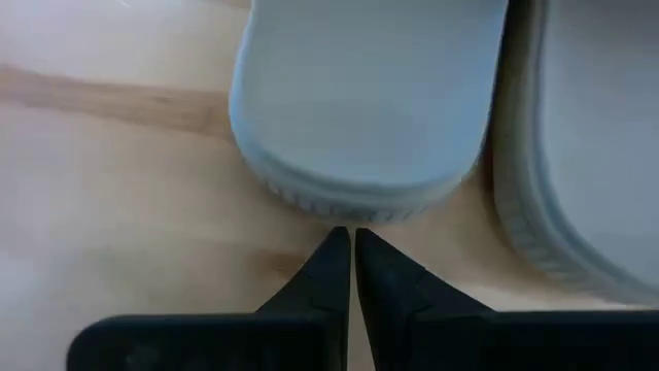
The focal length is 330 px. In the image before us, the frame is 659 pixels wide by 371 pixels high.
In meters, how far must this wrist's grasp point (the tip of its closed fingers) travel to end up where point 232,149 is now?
0.055

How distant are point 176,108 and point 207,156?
0.023 m

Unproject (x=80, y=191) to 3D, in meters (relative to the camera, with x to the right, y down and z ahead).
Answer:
(-0.083, 0.002, 0.112)

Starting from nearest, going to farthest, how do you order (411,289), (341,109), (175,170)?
(411,289)
(341,109)
(175,170)

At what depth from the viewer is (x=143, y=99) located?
123 mm

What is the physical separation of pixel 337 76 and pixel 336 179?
0.029 metres

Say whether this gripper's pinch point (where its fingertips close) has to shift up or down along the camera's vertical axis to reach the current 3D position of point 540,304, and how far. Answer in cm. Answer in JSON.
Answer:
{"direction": "down", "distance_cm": 2.5}

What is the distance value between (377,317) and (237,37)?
0.371 feet

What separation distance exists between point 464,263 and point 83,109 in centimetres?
14.9

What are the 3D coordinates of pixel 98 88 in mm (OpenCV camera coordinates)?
(-85, -36, 123)

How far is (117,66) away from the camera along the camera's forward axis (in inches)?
4.98

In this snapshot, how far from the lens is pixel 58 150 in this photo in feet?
0.377

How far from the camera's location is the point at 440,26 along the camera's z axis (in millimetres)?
99

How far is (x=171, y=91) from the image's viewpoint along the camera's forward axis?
0.125 meters

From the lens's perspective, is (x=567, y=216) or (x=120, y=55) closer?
(x=567, y=216)

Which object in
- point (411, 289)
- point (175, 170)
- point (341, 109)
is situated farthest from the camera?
point (175, 170)

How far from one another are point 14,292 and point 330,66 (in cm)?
11.5

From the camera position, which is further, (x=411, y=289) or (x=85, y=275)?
(x=85, y=275)

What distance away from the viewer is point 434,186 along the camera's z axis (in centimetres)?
8.9

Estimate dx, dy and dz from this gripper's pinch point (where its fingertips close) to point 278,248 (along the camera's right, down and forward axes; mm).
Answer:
(-27, 3, 1)

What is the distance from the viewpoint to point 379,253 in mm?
84

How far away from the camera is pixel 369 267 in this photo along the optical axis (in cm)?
8.1

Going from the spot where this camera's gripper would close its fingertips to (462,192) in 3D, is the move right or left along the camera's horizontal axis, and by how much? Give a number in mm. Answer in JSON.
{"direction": "right", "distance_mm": 40}

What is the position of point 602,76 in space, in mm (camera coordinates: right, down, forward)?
(93, -37, 112)

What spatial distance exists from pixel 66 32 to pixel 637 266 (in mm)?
209

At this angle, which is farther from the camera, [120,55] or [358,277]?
[120,55]

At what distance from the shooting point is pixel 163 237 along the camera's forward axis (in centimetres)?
10.6
